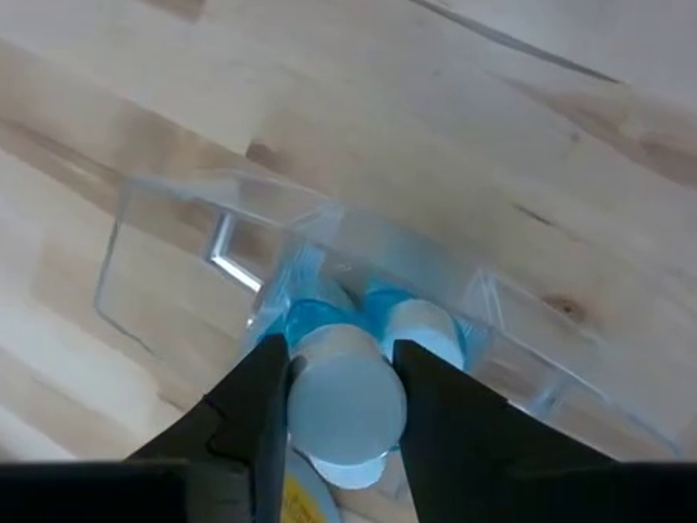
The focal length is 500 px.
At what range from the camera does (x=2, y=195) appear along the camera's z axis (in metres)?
0.261

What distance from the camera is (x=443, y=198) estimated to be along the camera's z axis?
0.698 ft

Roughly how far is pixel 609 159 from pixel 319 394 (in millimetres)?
162

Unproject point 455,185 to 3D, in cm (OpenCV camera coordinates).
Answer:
(4.3, -3.1, 21.1)

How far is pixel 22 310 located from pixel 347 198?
20.9 cm

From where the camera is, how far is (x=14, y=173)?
0.841 ft

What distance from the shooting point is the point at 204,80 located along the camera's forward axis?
0.223 metres

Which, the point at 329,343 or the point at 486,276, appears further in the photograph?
the point at 486,276

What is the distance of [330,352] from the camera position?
90 millimetres

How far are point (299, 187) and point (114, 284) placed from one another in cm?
11.8

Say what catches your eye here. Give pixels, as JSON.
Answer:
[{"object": "clear plastic holder", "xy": [176, 252]}]

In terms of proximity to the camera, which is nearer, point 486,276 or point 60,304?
point 486,276

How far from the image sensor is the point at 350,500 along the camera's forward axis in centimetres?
25.4

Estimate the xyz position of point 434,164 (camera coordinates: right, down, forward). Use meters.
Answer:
(0.034, -0.040, 0.211)

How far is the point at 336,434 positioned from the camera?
0.089 m

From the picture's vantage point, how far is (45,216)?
0.258m

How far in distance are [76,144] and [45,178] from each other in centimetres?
2.9

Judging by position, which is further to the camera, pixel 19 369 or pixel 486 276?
pixel 19 369
